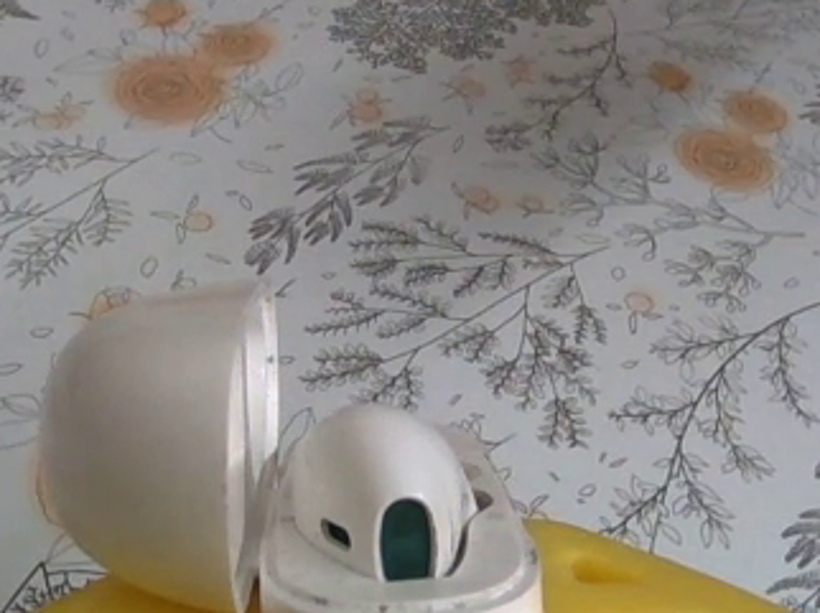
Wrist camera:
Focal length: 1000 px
[request] Could you estimate how far the earbud at (380, 492) is from the camera (centimetres)? Just the number.
[reply] 6.6
[request] What's the distance from my viewpoint to the lid (centimetres)? Just the number.
[reply] 6.5
[request] Quick check: width of the earbud at (380, 492) (centimetres)? Just the number.
[reply] 1.4
